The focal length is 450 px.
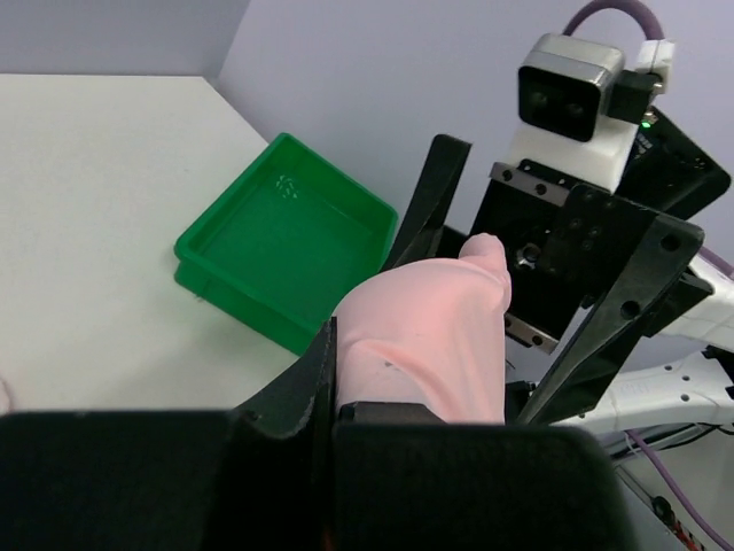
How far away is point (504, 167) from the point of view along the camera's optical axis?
24.8 centimetres

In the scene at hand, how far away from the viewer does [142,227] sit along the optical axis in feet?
1.781

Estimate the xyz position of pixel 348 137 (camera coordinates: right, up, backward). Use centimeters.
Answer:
(-3.1, 25.4, -80.9)

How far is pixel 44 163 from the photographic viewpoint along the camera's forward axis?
51.6 cm

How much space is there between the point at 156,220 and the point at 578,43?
509 millimetres

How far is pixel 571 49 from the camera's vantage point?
20.7cm

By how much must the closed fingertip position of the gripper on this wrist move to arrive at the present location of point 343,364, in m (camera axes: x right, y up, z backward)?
(0.001, -0.003, 0.043)

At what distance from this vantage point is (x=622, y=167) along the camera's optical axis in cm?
23.1

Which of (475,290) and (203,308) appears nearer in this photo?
(475,290)

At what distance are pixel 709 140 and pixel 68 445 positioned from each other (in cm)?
75.4

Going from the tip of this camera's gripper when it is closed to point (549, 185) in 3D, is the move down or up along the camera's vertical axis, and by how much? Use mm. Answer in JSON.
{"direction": "up", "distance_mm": 67}

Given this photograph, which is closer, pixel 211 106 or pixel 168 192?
pixel 168 192

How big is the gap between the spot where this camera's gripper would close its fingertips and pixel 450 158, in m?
0.138

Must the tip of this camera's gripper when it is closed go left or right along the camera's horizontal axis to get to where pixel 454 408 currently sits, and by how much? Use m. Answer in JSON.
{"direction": "right", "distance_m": 0.027}

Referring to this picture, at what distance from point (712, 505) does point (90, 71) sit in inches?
49.84

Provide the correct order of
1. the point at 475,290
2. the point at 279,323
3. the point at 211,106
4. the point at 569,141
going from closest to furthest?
the point at 475,290
the point at 569,141
the point at 279,323
the point at 211,106

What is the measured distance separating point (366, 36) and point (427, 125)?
17.6 centimetres

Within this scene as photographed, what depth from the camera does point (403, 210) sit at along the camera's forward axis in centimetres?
81.3

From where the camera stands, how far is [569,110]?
0.219 m

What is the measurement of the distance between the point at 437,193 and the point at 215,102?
2.296 feet

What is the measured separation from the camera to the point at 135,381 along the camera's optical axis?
0.426 meters

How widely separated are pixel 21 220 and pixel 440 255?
1.455 feet

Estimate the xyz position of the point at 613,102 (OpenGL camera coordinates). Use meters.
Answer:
(0.117, 0.083, -0.210)

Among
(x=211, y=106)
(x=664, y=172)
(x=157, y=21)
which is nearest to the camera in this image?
(x=664, y=172)

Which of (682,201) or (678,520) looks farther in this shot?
(678,520)

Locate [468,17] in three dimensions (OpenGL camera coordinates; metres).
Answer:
(0.151, 0.382, -0.653)

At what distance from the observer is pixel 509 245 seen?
262mm
